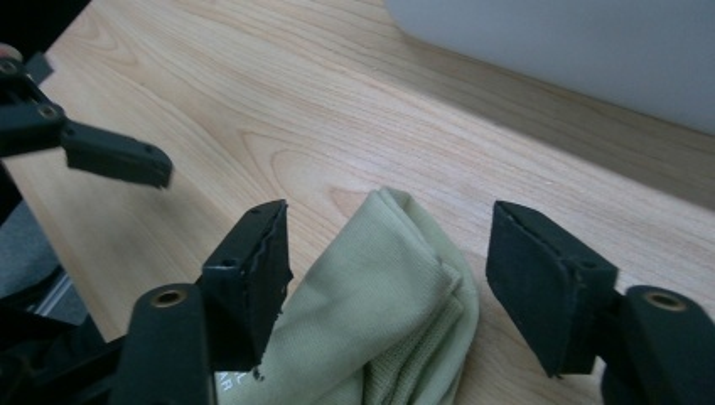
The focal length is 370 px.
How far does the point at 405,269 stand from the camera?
100 millimetres

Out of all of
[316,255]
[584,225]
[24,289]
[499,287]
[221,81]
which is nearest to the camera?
[499,287]

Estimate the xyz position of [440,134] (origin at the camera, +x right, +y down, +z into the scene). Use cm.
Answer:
(3.7, -3.0, 16.0)

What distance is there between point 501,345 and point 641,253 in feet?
0.176

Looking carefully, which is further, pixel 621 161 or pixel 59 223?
pixel 59 223

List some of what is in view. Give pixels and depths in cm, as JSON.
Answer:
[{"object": "cloth", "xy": [380, 311], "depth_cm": 9.8}]

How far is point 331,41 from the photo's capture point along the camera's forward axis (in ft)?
0.678

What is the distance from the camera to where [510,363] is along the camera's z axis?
119 mm

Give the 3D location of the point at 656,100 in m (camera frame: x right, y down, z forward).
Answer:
(0.098, -0.033, 0.119)

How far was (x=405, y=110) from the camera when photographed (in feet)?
0.561

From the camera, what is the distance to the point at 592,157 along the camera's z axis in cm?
13.3

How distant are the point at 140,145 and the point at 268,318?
0.113 metres

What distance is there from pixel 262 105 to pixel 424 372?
6.37 inches

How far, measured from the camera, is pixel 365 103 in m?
0.181

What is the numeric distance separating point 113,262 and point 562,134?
0.232 m

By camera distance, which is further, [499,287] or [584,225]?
[584,225]

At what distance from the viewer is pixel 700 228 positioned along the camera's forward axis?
114 mm

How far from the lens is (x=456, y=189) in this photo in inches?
5.82
